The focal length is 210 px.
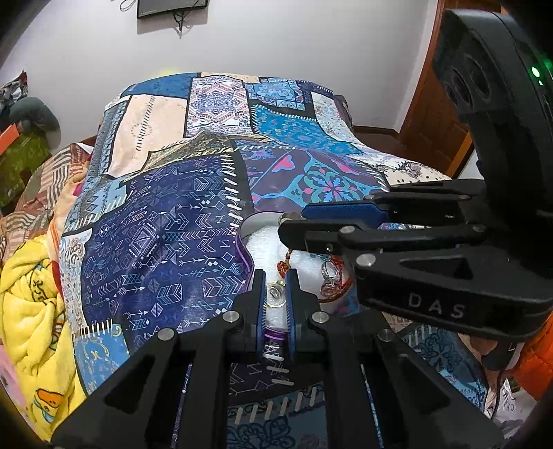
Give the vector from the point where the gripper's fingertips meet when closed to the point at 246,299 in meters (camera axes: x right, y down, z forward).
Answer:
(-0.014, 0.000, -0.038)

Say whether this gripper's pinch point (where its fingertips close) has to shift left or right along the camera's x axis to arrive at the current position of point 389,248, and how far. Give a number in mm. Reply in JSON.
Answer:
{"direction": "right", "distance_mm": 43}

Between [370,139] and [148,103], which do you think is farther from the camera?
[370,139]

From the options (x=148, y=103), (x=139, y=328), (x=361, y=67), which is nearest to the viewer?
(x=139, y=328)

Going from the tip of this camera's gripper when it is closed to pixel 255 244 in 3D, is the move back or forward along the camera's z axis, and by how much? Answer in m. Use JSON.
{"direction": "forward", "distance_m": 0.037}

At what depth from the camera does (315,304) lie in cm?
9.0

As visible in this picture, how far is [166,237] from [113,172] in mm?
264

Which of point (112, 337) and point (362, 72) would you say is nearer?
point (112, 337)

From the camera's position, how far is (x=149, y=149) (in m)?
0.367

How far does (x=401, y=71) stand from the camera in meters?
1.354

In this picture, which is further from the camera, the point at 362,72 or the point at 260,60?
the point at 362,72

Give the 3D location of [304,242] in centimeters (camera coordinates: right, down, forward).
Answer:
(1.5, 1.1, 11.8)

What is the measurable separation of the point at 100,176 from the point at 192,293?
0.317 m

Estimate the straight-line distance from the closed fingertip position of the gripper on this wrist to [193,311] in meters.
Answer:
0.071

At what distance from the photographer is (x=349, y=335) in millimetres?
65

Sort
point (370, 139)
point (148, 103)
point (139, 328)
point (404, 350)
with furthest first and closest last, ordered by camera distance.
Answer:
point (370, 139) > point (148, 103) > point (139, 328) > point (404, 350)

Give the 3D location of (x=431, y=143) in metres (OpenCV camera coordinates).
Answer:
(1.435, -0.740, 1.502)

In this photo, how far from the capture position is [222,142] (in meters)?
0.281

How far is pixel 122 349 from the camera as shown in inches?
4.62

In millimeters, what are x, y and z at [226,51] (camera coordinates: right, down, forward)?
(-312, -1041, 957)

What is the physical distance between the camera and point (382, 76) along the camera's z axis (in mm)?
1375

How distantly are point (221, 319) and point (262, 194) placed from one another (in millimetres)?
159

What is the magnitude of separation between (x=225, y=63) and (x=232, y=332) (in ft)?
4.702

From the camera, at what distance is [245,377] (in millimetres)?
112

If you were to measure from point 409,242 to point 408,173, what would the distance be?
342 mm

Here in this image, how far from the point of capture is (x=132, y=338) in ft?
0.402

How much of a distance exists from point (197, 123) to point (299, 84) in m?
0.412
